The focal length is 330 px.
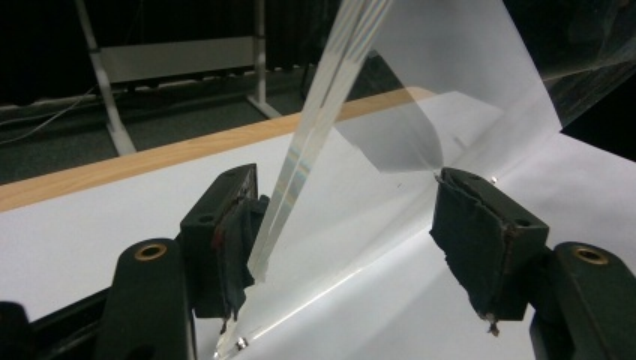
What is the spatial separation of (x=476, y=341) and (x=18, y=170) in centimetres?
168.6

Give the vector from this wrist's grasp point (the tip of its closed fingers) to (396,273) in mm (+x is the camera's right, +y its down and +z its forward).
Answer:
(52, 72, 145)

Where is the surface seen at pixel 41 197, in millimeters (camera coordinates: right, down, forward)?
(-267, 16, 311)

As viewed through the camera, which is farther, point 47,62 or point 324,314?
point 47,62

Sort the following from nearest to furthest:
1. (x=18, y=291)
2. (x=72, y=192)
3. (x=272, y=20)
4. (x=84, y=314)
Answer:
(x=84, y=314)
(x=18, y=291)
(x=72, y=192)
(x=272, y=20)

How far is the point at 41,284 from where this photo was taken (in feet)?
0.727

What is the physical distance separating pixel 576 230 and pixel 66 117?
6.787 ft

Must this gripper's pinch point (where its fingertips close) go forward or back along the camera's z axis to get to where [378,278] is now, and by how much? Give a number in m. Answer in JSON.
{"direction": "forward", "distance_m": 0.140}

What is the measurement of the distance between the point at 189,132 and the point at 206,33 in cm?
62.3

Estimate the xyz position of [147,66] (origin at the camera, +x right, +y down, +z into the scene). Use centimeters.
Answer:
(-81.6, -54.4, 154.9)

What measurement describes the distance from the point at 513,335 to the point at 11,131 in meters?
2.047

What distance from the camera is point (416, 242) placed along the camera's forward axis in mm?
286

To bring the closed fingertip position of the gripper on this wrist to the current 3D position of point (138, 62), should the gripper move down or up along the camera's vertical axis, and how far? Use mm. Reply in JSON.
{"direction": "up", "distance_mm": 556}

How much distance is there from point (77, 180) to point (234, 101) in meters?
1.767

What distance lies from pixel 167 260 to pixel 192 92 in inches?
84.72

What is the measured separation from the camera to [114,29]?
160.7 centimetres

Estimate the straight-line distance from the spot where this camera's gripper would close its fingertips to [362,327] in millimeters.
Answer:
145

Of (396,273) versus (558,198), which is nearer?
(396,273)

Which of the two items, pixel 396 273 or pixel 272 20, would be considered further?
pixel 272 20

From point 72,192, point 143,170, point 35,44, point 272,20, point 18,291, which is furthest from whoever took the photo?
point 272,20

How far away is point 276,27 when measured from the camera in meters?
2.238

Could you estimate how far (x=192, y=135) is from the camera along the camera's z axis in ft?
5.381

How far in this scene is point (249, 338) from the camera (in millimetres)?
205

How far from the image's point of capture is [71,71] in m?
1.679

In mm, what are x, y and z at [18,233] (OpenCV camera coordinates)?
(-236, 42, 255)

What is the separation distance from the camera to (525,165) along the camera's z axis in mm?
415

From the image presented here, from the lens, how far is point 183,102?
1.929 m
